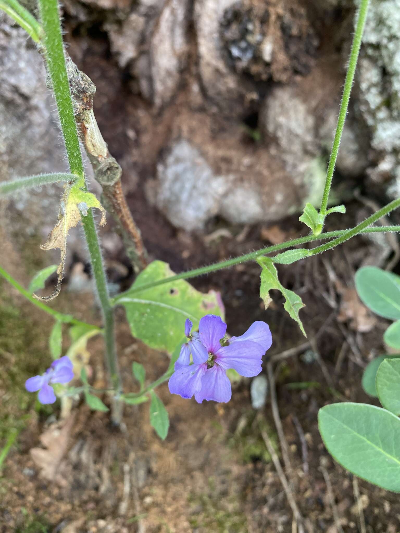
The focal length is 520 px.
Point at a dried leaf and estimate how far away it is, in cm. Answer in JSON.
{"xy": [68, 221], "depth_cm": 13.0}
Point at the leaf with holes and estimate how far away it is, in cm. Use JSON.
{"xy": [165, 307], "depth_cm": 17.6}
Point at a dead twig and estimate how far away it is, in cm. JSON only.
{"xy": [103, 163], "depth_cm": 15.1}
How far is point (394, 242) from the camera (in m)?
0.222
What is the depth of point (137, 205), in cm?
23.8
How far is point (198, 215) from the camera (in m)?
0.232
